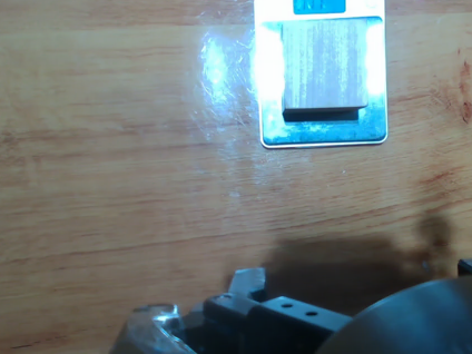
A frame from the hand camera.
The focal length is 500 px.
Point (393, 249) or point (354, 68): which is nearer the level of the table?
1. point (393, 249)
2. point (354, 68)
1
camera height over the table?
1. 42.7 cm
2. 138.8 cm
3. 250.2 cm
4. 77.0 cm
1
